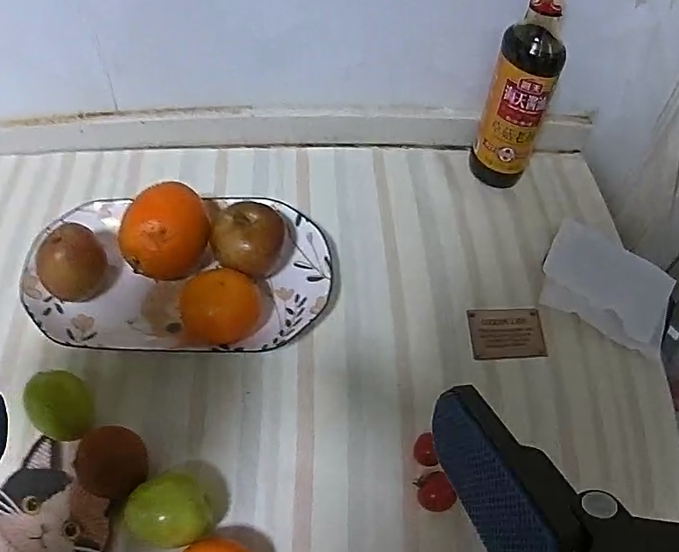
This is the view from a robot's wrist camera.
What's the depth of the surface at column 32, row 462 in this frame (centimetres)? about 36.6 cm
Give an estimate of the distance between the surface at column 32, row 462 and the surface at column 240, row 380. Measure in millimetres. about 184 mm
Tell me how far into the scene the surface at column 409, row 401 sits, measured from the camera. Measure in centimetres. about 43.3 cm
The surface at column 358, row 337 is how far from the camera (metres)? about 0.460 m
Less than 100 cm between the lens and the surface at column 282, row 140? yes
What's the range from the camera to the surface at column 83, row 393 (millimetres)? about 367 mm
